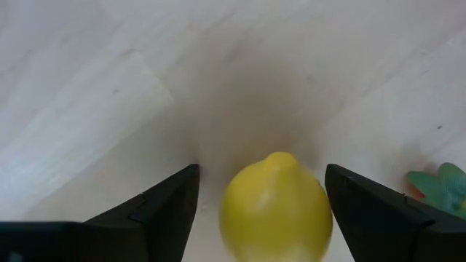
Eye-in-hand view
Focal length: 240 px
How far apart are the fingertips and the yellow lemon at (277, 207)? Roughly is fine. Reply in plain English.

Straight-line range from the fingertips to the yellow lemon at (277, 207): 2 centimetres.

